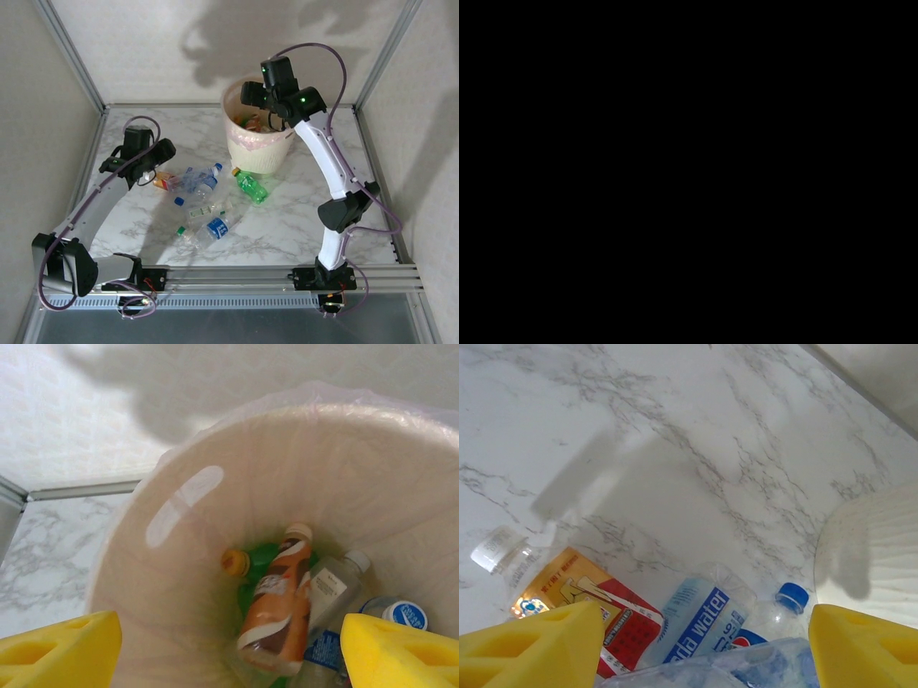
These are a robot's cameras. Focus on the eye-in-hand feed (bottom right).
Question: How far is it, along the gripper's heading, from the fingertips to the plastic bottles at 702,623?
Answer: The plastic bottles at 702,623 is 0.096 metres ahead.

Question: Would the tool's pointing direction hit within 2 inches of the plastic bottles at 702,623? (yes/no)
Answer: No

